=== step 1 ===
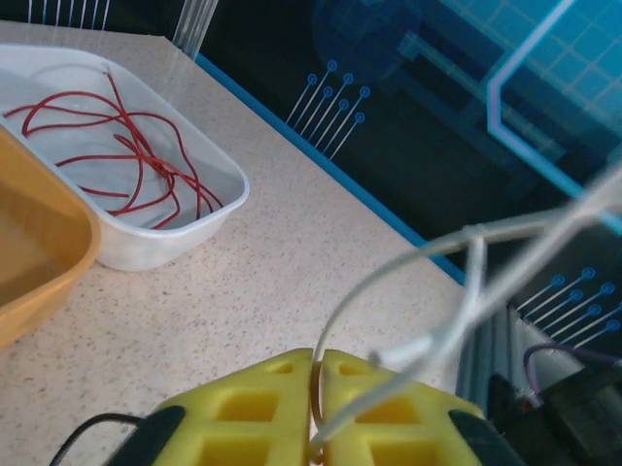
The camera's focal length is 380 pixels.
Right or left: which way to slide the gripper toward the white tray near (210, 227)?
left
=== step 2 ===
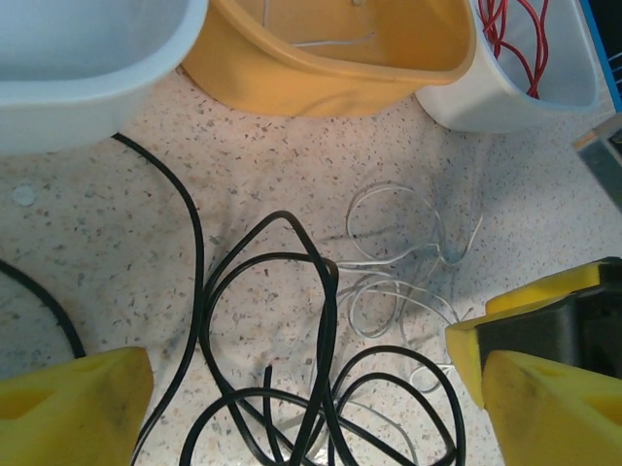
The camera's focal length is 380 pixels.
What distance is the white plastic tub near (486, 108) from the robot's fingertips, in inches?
8.6
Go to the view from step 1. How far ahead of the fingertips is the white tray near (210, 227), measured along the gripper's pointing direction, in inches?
9.2
